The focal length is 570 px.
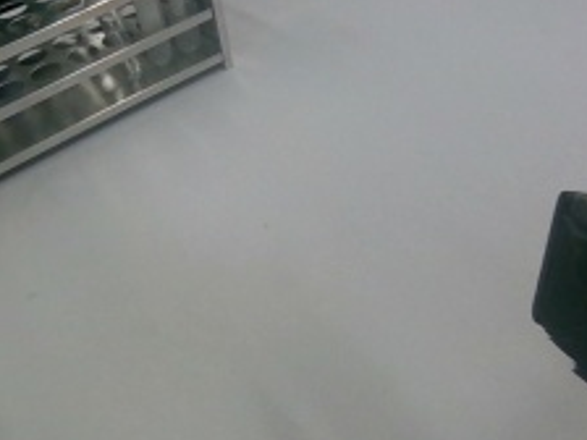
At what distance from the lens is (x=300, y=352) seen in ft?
0.72

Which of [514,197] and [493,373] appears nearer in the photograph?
[493,373]

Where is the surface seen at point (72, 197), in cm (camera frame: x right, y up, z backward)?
(-11.8, 1.2, -29.2)

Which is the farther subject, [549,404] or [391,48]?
[391,48]

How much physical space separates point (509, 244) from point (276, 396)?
0.379ft

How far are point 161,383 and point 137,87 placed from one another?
0.634ft

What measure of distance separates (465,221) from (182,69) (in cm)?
19.1

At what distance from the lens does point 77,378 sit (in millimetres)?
216

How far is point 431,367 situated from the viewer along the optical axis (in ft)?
0.69

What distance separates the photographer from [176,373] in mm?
216

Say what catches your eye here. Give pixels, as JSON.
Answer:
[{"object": "metal rack", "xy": [1, 74]}]

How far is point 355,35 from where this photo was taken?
1.239ft

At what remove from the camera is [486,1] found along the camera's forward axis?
38.8 centimetres

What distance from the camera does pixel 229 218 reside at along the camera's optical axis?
272 millimetres

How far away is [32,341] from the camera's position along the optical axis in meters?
0.23

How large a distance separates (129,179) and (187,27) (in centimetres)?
10.2

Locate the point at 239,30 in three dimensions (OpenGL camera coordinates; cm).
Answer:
(-3.8, 13.4, -39.8)

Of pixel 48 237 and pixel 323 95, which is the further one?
pixel 323 95
